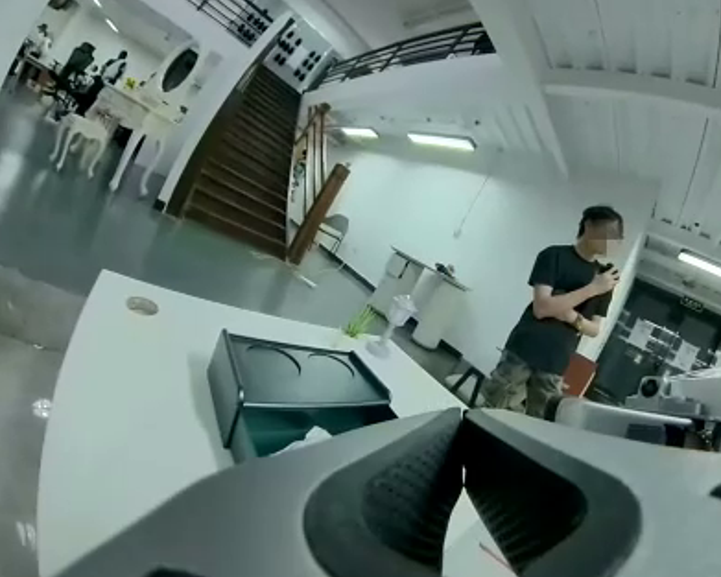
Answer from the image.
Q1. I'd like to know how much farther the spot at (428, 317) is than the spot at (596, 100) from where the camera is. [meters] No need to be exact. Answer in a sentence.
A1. The gap is 1.4 m.

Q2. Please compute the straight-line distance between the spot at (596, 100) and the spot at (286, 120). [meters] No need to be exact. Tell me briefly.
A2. Straight line: 4.6 m.

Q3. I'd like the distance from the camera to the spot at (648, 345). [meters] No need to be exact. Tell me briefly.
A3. 2.6 m from the camera.

